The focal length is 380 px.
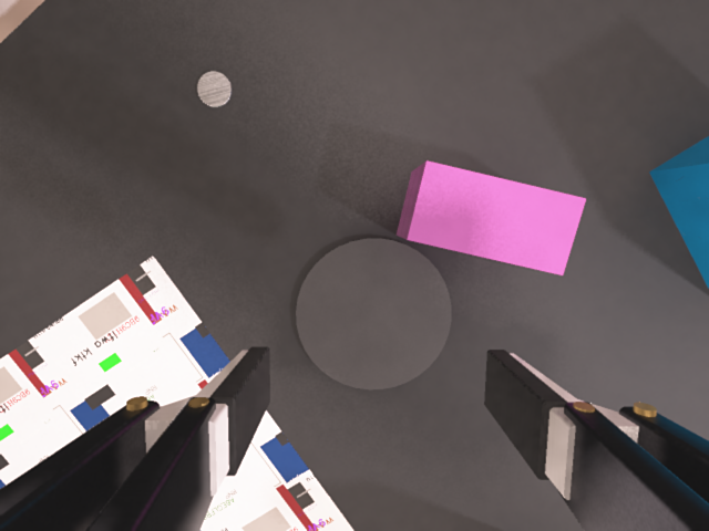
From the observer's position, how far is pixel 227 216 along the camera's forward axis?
0.741 ft

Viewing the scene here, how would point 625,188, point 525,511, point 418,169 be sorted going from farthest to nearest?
point 525,511 → point 625,188 → point 418,169

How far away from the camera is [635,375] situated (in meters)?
0.241

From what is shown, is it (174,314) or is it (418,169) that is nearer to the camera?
(418,169)

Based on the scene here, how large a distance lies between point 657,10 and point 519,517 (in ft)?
1.057

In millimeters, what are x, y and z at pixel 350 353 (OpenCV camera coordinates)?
(-2, 55, 234)

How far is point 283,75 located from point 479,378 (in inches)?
8.63

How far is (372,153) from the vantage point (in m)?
0.222

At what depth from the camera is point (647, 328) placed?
0.777ft

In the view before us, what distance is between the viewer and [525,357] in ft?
0.784

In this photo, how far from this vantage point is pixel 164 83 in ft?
0.708

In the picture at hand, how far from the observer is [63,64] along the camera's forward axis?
0.702 feet

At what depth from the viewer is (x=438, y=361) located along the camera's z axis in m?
0.239

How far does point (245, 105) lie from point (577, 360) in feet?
0.842

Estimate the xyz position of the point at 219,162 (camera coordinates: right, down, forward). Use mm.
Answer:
(-79, -61, 222)

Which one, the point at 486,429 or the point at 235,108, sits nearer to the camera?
the point at 235,108

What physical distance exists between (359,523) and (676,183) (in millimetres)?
286
